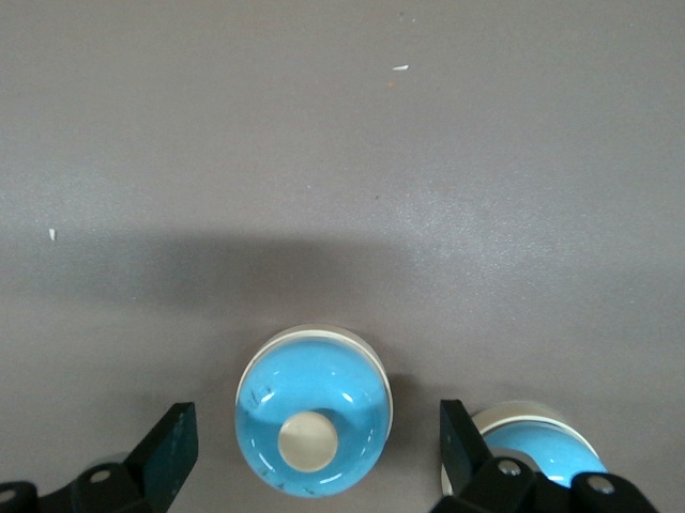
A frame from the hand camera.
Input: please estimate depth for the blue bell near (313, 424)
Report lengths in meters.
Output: It's roughly 0.135 m from the lens.
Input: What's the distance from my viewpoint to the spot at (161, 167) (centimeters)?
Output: It's about 17.8 cm away.
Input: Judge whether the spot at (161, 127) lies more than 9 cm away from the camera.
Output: Yes
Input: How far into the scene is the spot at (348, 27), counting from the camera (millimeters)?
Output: It's roughly 175 mm from the lens.
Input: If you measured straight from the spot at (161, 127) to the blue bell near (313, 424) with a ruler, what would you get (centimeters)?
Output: About 13.8 cm apart.
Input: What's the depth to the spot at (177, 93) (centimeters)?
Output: Approximately 17.7 cm.
